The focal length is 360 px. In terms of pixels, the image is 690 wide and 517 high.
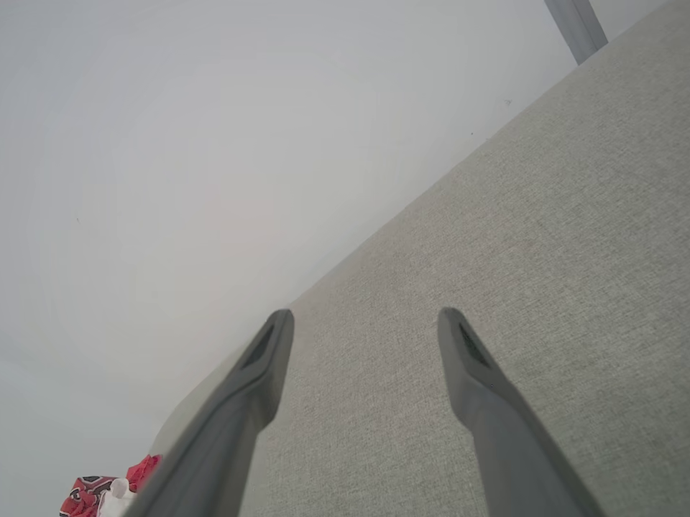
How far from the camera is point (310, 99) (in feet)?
1.736

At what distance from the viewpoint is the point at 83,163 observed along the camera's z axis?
0.588 metres

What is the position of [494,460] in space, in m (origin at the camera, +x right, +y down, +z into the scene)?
(0.030, 0.041, 0.070)

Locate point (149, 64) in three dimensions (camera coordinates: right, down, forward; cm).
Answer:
(-27.9, -27.7, 50.7)

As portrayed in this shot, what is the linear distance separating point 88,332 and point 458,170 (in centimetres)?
85.1

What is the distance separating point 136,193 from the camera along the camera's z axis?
616mm

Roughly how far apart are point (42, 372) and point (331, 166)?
2.941 ft

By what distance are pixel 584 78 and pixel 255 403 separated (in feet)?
1.354

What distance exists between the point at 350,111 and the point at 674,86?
39.0 cm

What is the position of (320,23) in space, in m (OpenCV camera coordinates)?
(-0.033, -0.318, 0.476)

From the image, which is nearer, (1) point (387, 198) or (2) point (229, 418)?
(2) point (229, 418)

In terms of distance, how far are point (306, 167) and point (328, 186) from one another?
0.157 ft

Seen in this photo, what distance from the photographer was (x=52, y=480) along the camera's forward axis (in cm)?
86.8

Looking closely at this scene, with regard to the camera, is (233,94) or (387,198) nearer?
(233,94)

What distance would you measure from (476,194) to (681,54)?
0.184 metres

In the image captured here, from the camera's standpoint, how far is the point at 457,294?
26.2cm

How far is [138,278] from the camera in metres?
0.717

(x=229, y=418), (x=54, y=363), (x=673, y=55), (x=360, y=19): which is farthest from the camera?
(x=54, y=363)

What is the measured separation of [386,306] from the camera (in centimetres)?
31.8

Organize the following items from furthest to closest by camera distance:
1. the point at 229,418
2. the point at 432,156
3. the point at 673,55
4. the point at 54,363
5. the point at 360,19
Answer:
1. the point at 54,363
2. the point at 432,156
3. the point at 360,19
4. the point at 673,55
5. the point at 229,418

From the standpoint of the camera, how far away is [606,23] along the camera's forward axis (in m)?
0.506

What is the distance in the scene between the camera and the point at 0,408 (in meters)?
0.895
